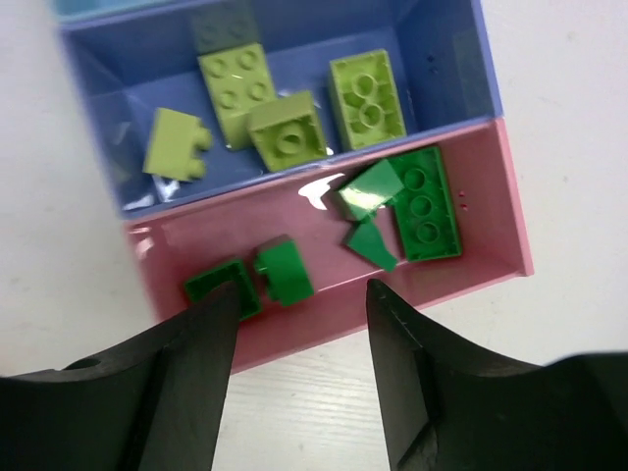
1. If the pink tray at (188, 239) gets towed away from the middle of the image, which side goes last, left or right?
right
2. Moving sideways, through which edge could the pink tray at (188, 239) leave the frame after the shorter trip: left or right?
left
